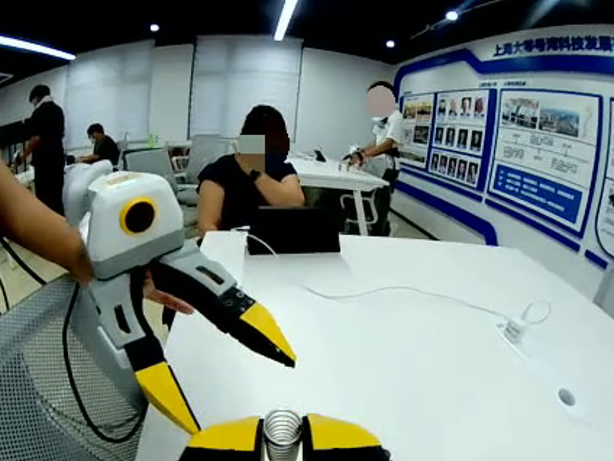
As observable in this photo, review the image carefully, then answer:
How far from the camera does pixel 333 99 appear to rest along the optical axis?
14.947 ft

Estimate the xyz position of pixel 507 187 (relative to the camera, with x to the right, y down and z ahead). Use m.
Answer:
(1.819, -0.451, 2.329)

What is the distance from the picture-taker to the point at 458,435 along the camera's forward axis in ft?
0.855

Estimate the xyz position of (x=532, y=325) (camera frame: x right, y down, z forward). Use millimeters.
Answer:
(491, 181, 502)

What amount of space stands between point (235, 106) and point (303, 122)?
107.7 cm

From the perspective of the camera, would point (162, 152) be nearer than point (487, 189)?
Yes

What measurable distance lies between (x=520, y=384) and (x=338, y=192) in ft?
7.470

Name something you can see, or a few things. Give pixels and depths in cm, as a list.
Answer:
- spring (283, 429): 10.0 cm

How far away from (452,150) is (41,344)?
12.115ft

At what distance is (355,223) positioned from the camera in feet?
8.473

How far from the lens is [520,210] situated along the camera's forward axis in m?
2.173

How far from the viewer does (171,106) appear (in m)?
4.116

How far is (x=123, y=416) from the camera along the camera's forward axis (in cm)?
24.9

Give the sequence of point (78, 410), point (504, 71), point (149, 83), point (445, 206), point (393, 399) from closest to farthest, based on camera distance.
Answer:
point (78, 410)
point (393, 399)
point (504, 71)
point (445, 206)
point (149, 83)

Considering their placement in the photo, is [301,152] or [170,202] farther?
[301,152]

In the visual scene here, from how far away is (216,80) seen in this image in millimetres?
4151

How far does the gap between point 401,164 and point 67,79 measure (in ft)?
18.853

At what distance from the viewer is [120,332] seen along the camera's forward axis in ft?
0.511
